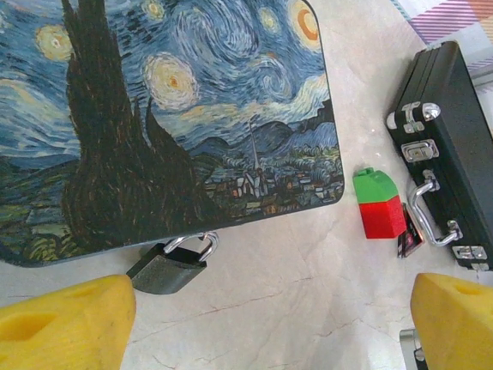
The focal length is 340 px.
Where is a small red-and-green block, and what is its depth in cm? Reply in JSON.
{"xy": [381, 206], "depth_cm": 33.9}
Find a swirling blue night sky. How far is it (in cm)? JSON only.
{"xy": [171, 97], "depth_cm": 13.0}
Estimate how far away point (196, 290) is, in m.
0.207
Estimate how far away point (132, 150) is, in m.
0.116
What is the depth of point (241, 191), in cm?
14.8
